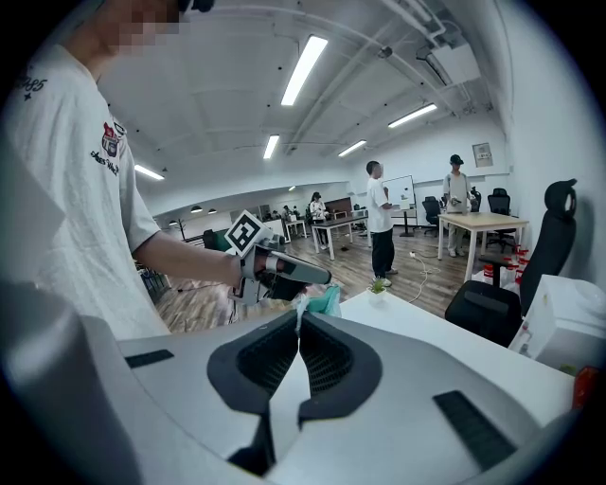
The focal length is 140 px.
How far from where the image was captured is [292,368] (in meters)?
0.288

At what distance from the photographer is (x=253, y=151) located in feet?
14.829

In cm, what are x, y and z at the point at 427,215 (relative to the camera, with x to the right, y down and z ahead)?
(367.7, -73.2, 333.5)

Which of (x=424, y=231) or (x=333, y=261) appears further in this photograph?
(x=424, y=231)

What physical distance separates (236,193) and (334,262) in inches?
163.23

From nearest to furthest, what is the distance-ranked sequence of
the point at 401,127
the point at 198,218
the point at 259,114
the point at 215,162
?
the point at 259,114, the point at 401,127, the point at 215,162, the point at 198,218

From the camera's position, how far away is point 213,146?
11.793ft

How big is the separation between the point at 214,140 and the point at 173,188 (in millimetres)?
2428

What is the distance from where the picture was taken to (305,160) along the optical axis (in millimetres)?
5281

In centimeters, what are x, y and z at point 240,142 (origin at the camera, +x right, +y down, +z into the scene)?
(-188.3, -306.9, 379.1)

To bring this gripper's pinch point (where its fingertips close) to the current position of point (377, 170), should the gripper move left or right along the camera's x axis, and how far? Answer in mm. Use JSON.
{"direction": "right", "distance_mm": 962}

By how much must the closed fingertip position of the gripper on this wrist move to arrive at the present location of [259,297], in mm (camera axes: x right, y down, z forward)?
(-65, 49, 136)

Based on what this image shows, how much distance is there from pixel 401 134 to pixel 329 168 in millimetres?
2977

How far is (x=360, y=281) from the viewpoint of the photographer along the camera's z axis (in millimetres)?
2001

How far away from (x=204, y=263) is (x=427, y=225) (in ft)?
17.796

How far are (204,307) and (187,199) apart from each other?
427.2 cm

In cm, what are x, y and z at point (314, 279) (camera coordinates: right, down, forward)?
(2.3, 6.2, 22.3)

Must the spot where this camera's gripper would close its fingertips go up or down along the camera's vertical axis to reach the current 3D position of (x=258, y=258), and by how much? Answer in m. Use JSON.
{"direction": "up", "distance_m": 0.024}

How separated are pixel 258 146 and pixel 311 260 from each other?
148.44 inches

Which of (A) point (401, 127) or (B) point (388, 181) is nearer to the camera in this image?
(A) point (401, 127)

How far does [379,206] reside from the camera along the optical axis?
1.534 m

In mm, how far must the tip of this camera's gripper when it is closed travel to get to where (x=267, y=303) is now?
2086

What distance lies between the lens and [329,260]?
10.172 ft

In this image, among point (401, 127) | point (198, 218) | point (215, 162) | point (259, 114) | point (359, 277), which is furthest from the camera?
point (198, 218)

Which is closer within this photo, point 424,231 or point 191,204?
point 424,231

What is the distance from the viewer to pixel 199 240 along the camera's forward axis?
5356 millimetres

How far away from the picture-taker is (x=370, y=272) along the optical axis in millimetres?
2194
